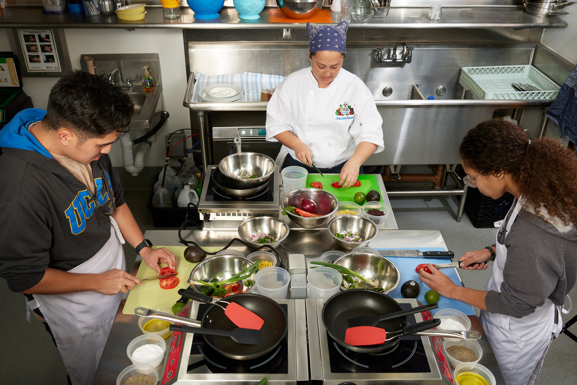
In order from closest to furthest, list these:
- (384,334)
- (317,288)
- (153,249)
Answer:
(384,334) → (317,288) → (153,249)

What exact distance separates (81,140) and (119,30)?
8.09 feet

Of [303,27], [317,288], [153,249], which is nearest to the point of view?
[317,288]

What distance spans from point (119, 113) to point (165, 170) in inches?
85.3

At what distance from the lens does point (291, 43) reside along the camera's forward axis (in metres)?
3.65

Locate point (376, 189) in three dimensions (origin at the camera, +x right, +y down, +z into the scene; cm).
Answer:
(49, -2, 235)

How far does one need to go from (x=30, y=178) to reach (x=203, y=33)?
98.4 inches

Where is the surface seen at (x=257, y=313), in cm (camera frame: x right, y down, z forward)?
(-10, 40, 138)

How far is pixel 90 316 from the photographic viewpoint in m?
1.74

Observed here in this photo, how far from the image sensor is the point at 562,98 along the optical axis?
3.05 meters

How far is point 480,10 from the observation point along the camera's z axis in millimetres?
3705

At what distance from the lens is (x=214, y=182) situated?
82.8 inches

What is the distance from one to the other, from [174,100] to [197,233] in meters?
2.10

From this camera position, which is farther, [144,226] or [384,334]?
[144,226]

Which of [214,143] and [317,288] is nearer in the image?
[317,288]

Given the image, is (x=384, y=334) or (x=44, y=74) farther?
(x=44, y=74)

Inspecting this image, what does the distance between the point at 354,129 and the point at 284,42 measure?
57.9 inches

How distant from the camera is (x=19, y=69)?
3.56 m

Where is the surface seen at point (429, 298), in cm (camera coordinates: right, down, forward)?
(56, 42, 166)

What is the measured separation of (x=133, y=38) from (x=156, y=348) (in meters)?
2.92

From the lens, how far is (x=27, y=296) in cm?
174

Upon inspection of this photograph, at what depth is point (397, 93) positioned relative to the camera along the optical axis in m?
3.89

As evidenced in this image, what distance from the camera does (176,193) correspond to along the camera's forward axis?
351 centimetres
